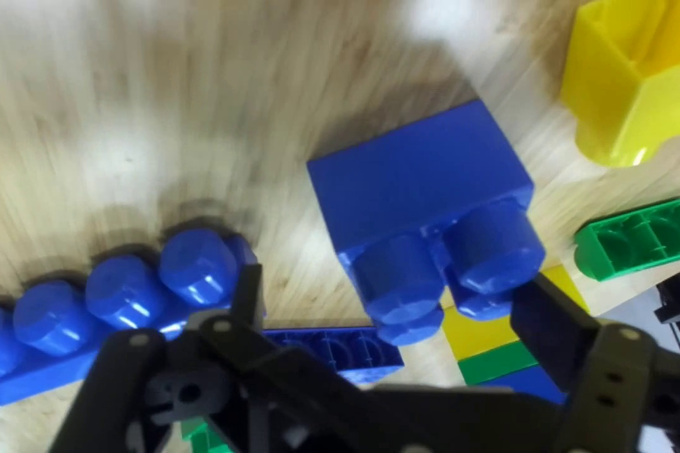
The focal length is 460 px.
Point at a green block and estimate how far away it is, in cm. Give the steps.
Location: (657, 234)
Endpoints: (633, 211), (649, 267)
Apparent span = √((649 - 633)² + (267 - 211)²) = 58 px
Real span ≈ 3.3 cm
Depth = focal length × real span / apparent span = 460 × 3.3 / 58 = 26.2 cm
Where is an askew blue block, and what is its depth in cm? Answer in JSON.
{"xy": [349, 348], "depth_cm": 31.5}
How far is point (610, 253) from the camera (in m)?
0.26
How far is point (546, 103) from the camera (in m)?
0.16
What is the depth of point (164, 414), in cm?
10.9
